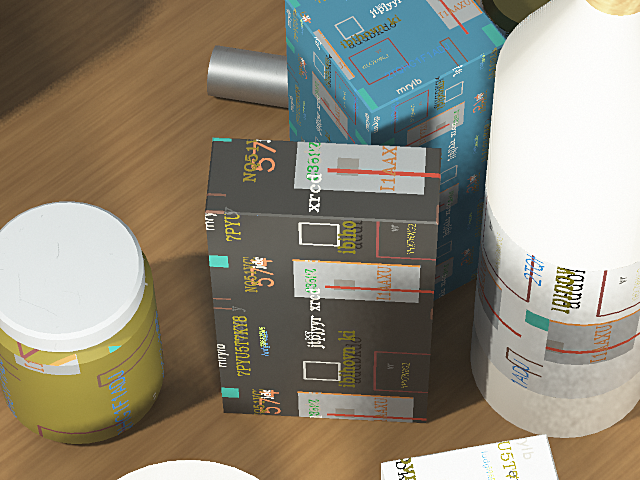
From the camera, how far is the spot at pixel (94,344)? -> 106.6 centimeters
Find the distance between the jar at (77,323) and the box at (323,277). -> 11.4 centimeters
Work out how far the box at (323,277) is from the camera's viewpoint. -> 103.5 centimeters
